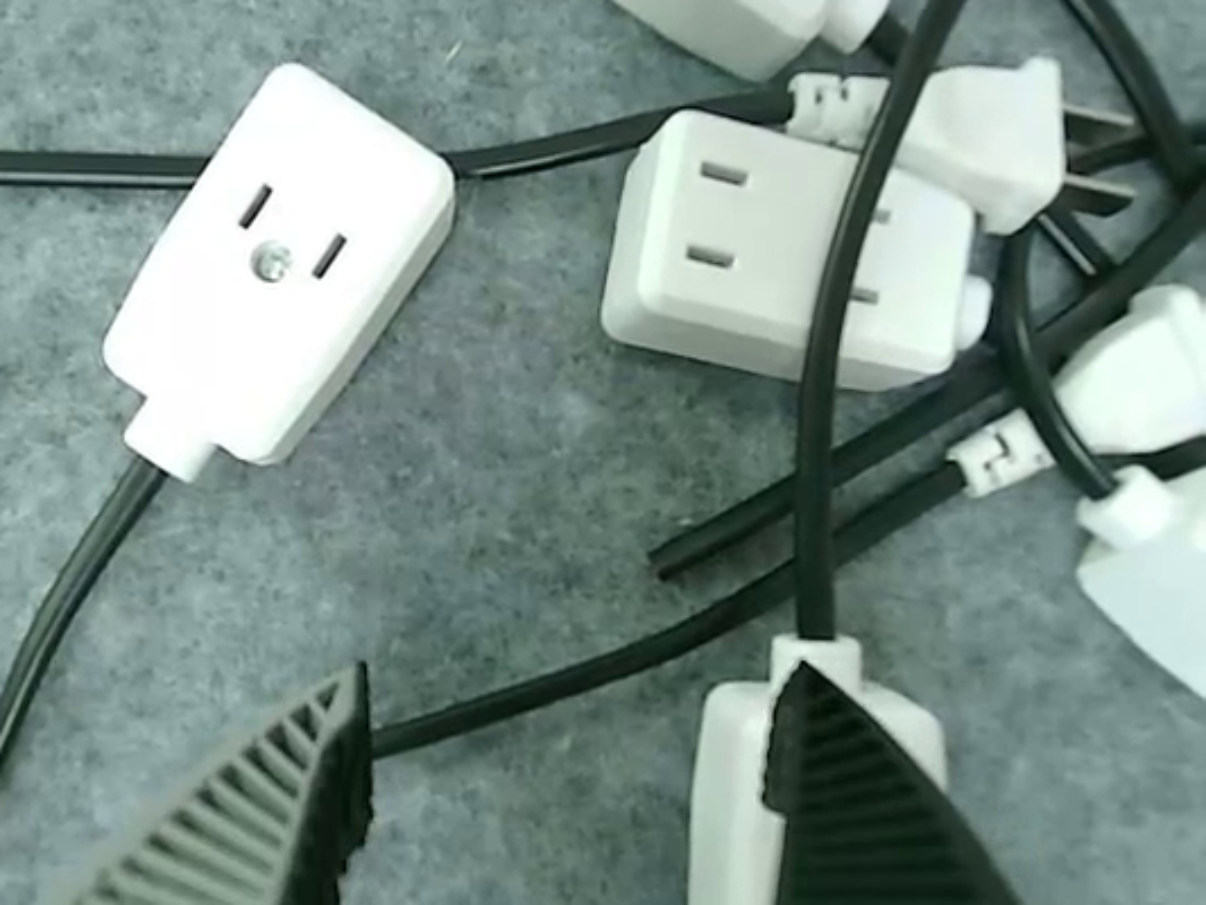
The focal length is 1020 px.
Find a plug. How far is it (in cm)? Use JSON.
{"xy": [313, 220], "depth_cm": 11.7}
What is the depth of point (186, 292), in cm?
11.6
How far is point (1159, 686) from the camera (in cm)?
13.9
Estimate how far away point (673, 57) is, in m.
0.134
